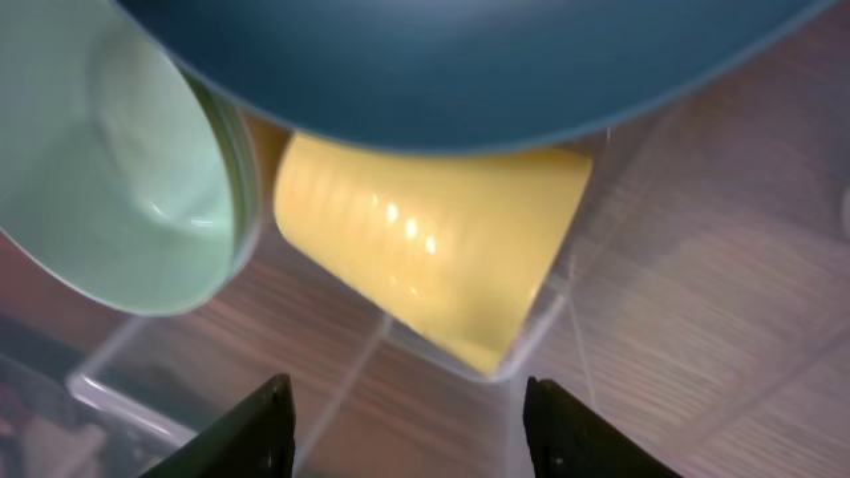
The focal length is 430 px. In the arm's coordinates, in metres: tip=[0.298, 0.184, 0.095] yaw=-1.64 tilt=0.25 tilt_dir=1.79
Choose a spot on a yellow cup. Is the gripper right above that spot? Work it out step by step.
Yellow cup: at (432, 246)
Spot straight below the gripper: (447, 309)
Gap right in the picture ~ -0.005 m
Gap up in the picture ~ 0.018 m
Picture right, in the arm's axes = (cos(yaw), sin(yaw)) = (cos(-1.64), sin(-1.64)) = (-0.069, -0.998)
Picture up, in the arm's axes = (-sin(yaw), cos(yaw)) = (0.998, -0.069)
Move = gap right * picture right + gap up * picture up = -0.005 * (-0.069, -0.998) + 0.018 * (0.998, -0.069) = (0.018, 0.004) m
Goal = tip + move = (0.298, 0.184) + (0.018, 0.004) = (0.316, 0.188) m
Length of the move = sqrt(0.018**2 + 0.004**2) = 0.018 m
Lined up (within 0.02 m)? 0.018 < 0.02, so yes
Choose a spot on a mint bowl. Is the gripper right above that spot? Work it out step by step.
Mint bowl: at (108, 158)
Spot straight below the gripper: (447, 309)
Gap right in the picture ~ -0.173 m
Gap up in the picture ~ 0.012 m
Picture right, in the arm's axes = (cos(yaw), sin(yaw)) = (cos(-1.64), sin(-1.64)) = (-0.069, -0.998)
Picture up, in the arm's axes = (-sin(yaw), cos(yaw)) = (0.998, -0.069)
Move = gap right * picture right + gap up * picture up = -0.173 * (-0.069, -0.998) + 0.012 * (0.998, -0.069) = (0.024, 0.172) m
Goal = tip + move = (0.298, 0.184) + (0.024, 0.172) = (0.322, 0.356) m
Length of the move = sqrt(0.024**2 + 0.172**2) = 0.174 m
Lined up (within 0.02 m)? 0.174 >= 0.02, so no
